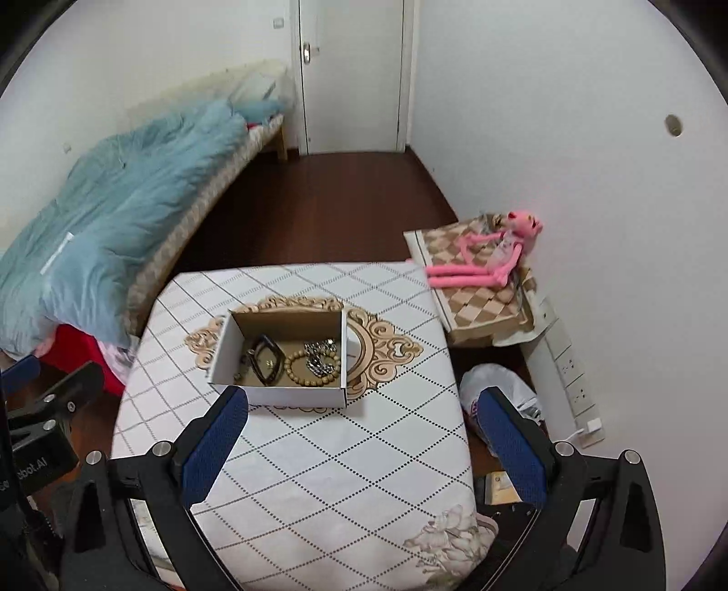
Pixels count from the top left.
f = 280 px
How far off is the point at (241, 249) from whoever took this picture, in cm? Roughly is fine. Tell me briefly.
Approximately 131 centimeters.
Is it the case that the white plastic bag at (502, 374) lies farther from the camera than the point at (373, 96)? Return a boolean.
False
Find which of the point at (262, 353) and the checkered cushion at (478, 309) lies farther from the camera. Answer in a sentence.
The checkered cushion at (478, 309) is the more distant one.
please estimate depth for the point at (549, 428)
I need it in cm. Roughly is fine. Tell me briefly.
Close to 64 centimeters.
